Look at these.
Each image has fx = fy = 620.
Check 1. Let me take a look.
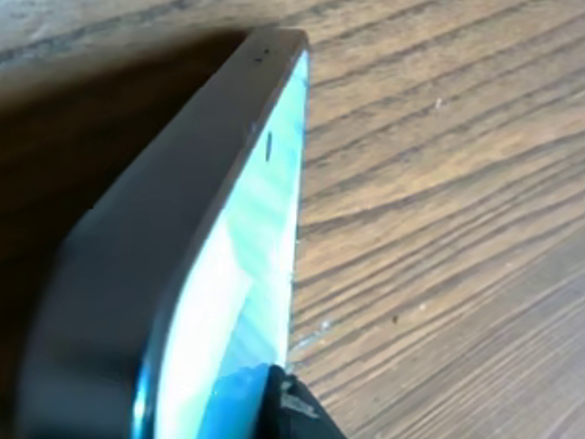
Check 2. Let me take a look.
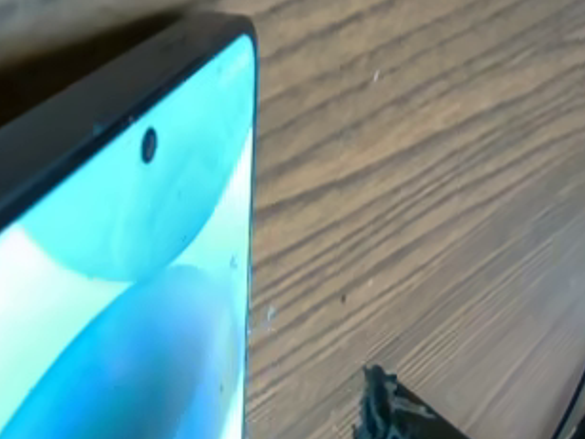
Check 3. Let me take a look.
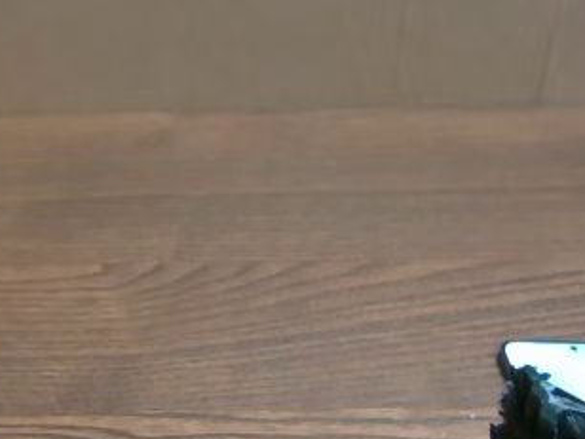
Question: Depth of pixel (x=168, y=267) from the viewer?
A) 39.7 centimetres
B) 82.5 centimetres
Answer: A

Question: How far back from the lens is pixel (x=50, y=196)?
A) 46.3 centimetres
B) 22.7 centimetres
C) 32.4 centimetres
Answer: A

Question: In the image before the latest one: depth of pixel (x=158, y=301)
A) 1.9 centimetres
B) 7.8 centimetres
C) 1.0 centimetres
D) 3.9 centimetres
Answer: B

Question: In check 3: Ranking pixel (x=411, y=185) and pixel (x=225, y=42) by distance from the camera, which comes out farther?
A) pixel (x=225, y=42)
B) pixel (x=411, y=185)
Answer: A

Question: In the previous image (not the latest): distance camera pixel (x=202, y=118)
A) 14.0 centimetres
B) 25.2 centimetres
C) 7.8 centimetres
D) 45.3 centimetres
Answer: C

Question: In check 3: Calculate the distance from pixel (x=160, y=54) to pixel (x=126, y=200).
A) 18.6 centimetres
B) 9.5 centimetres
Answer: A

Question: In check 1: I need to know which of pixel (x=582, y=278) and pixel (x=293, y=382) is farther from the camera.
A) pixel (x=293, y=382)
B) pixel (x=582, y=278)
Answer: B

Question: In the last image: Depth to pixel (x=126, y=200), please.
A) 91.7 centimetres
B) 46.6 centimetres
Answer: B

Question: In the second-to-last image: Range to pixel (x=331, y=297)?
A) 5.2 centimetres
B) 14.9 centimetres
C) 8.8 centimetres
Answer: B

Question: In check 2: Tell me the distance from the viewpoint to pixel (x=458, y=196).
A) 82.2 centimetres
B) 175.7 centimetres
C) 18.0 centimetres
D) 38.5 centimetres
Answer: C

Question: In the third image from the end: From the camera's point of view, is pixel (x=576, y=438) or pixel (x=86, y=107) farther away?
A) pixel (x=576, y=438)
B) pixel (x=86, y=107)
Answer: A

